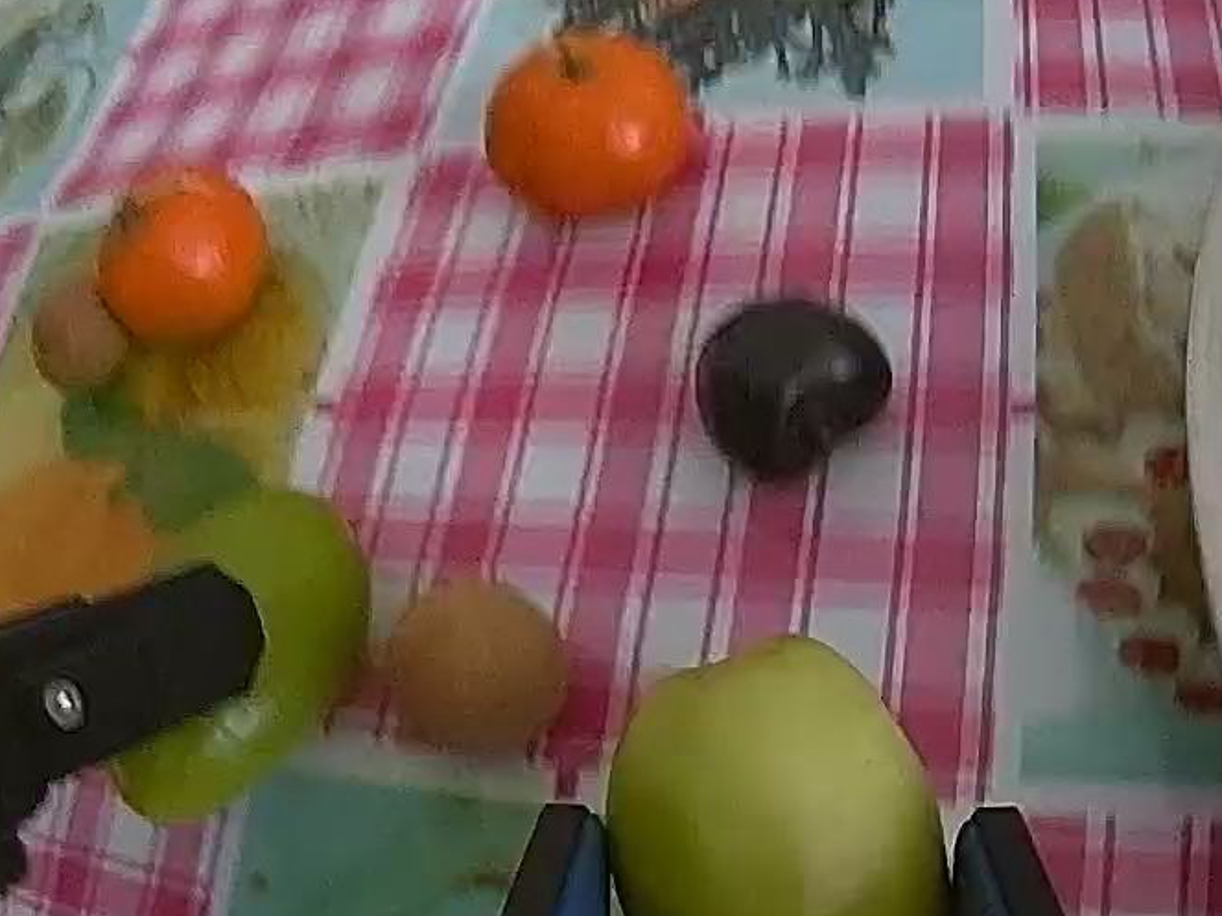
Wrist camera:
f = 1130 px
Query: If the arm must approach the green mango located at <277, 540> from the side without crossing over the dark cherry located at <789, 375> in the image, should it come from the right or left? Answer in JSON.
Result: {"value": "left"}
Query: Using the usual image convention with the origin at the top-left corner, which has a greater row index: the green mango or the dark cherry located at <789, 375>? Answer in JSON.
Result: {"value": "the green mango"}
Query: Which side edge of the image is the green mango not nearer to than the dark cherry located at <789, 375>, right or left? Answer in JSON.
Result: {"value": "right"}
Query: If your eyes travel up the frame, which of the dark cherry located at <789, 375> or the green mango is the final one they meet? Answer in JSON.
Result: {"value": "the dark cherry"}
